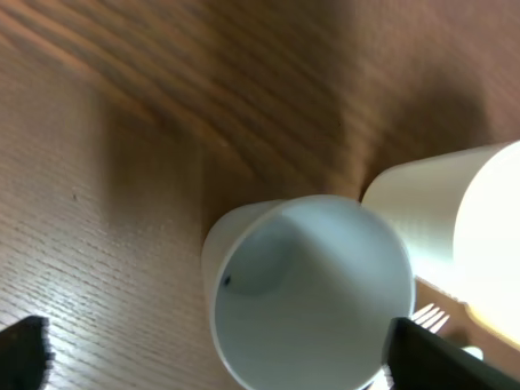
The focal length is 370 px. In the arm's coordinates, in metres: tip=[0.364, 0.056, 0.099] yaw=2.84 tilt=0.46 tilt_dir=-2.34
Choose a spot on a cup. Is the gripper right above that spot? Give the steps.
Cup: at (309, 284)
Where the gripper would land: (165, 256)
Error right in the picture ≈ 0.074 m
Error up in the picture ≈ -0.013 m
Picture right, in the arm's axes = (cos(yaw), sin(yaw)) = (cos(2.84), sin(2.84)) = (-0.955, 0.297)
Picture up, in the arm's axes = (-sin(yaw), cos(yaw)) = (-0.297, -0.955)
Move = error right × picture right + error up × picture up = 0.074 × (-0.955, 0.297) + (-0.013) × (-0.297, -0.955) = (-0.067, 0.034) m
New position = tip + move = (0.364, 0.056) + (-0.067, 0.034) = (0.297, 0.090) m
Length of the move = √((-0.067)² + 0.034²) = 0.075 m
Lined up (within 0.02 m)? 0.075 ≥ 0.02, so no
